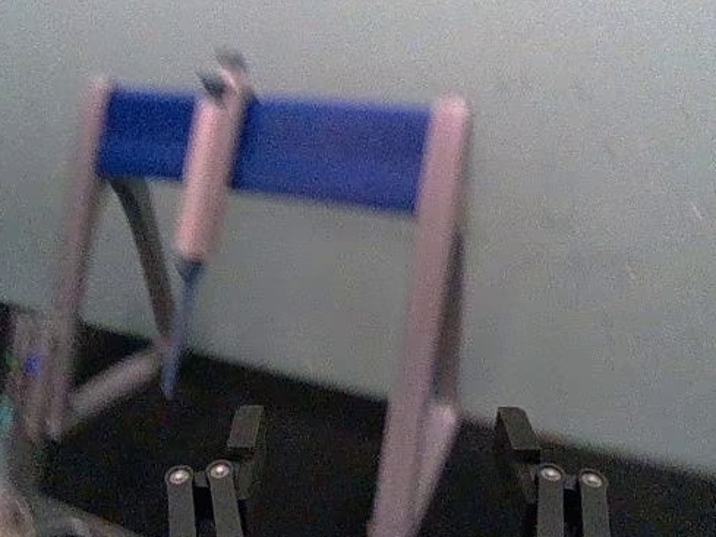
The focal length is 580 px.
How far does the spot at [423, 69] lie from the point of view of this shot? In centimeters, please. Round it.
44 centimeters

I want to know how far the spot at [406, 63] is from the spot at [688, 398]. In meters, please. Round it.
0.34 meters

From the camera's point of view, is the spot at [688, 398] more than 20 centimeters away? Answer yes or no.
Yes

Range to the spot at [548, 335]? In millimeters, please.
469 millimeters

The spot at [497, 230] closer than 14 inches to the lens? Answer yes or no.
No

